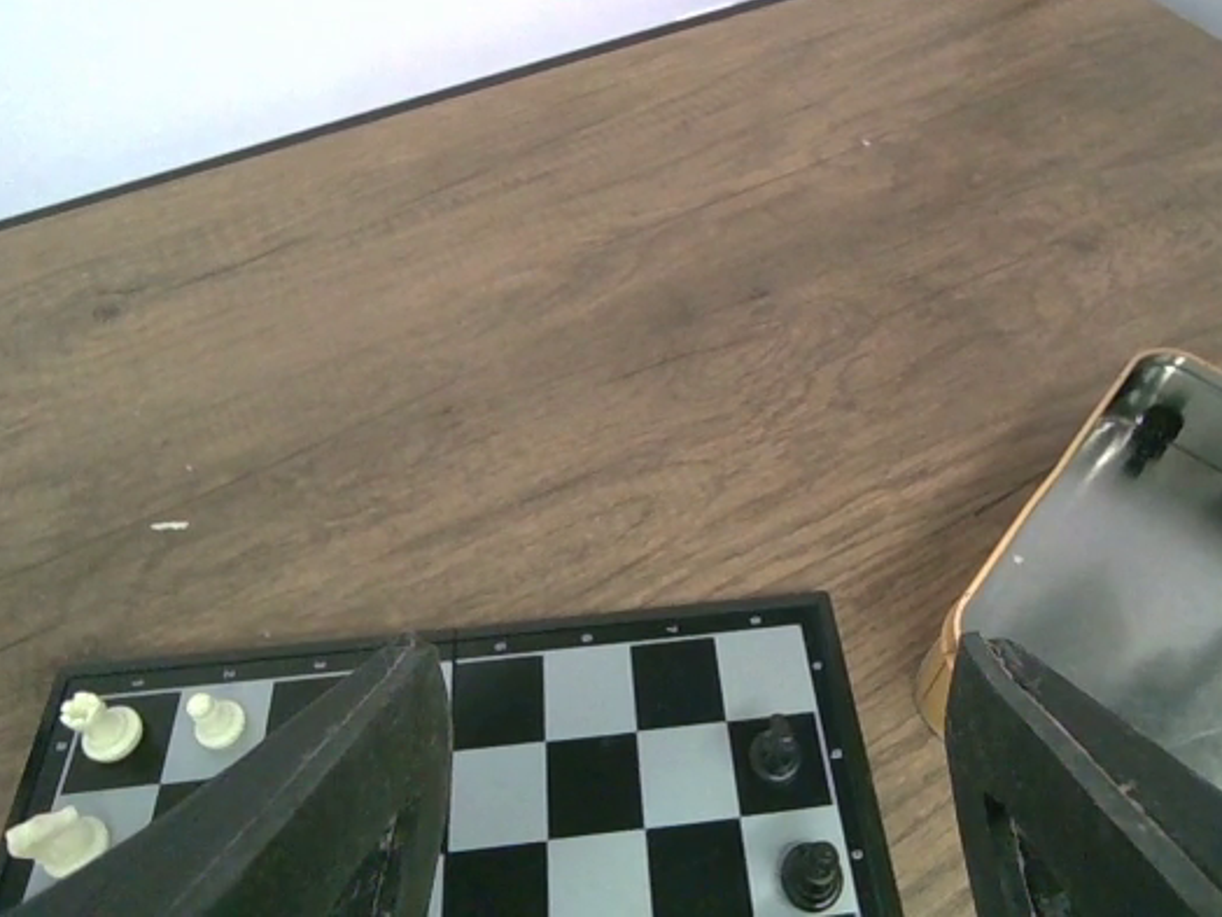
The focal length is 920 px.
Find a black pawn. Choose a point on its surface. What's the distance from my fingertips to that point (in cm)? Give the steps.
Where the fingertips would meet: at (700, 698), depth ≈ 9.5 cm
Black pawn: at (812, 876), depth ≈ 28.6 cm
Forward = object depth - fingertip depth = 28.6 - 9.5 = 19.1 cm
Right of the fingertips ≈ 3.6 cm
Down from the fingertips ≈ 12.6 cm
Distance = sqrt(forward^2 + right^2 + down^2) = sqrt(19.1^2 + 3.6^2 + 12.6^2) = 23.2 cm
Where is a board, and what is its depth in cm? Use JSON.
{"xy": [609, 794], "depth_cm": 30.3}
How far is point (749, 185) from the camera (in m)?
0.534
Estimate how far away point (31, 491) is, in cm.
39.1
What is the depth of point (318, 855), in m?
0.065
